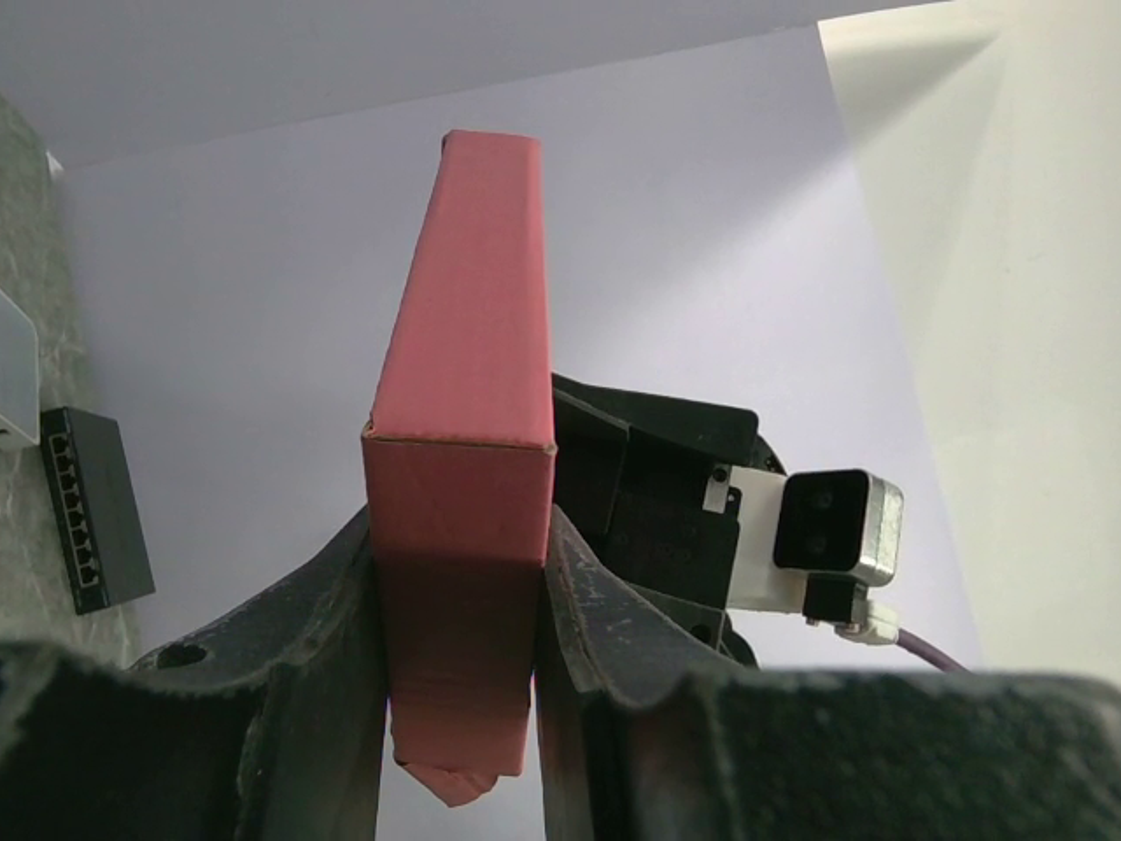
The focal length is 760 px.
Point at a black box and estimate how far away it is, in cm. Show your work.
Location: (107, 565)
Opposite edges: (73, 408), (116, 603)
Size in pixels = sqrt((116 - 73)**2 + (603 - 408)**2) = 200 px
Actual size ~ 15.7 cm
Depth = focal length * actual size / size in pixels = 760 * 15.7 / 200 = 59.7 cm
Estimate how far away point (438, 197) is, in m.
0.157
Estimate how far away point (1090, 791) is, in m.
0.031
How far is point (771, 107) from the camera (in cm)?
89.7
